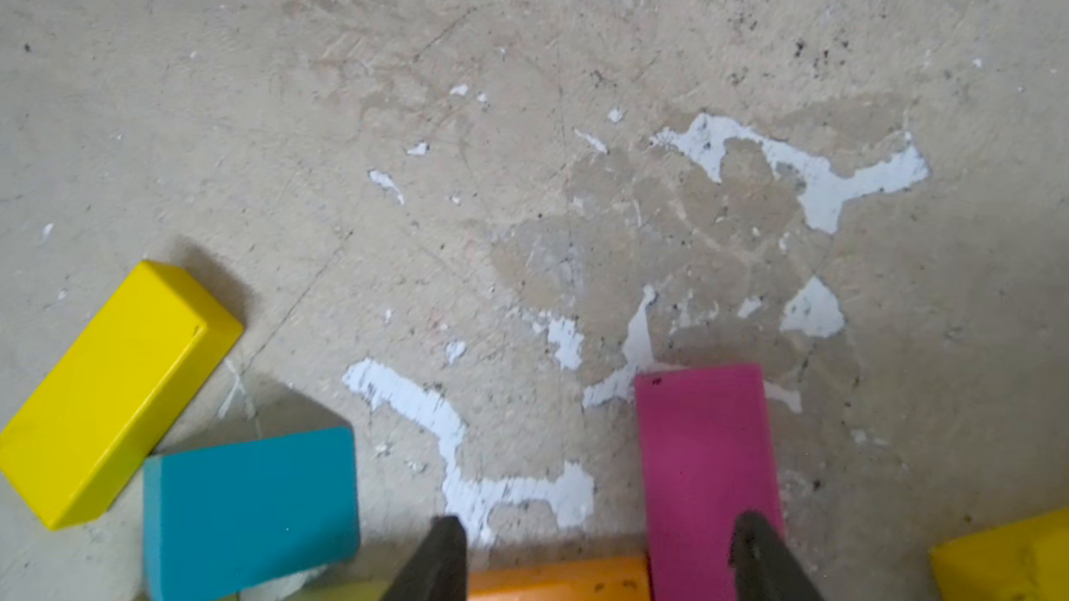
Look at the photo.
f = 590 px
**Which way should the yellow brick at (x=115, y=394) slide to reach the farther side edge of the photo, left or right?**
right

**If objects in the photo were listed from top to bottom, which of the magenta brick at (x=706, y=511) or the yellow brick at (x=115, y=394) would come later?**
the magenta brick

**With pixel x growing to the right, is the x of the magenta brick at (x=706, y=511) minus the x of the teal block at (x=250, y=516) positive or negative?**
positive

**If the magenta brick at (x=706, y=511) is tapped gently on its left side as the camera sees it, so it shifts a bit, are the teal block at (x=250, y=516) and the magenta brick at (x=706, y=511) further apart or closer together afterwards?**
further apart

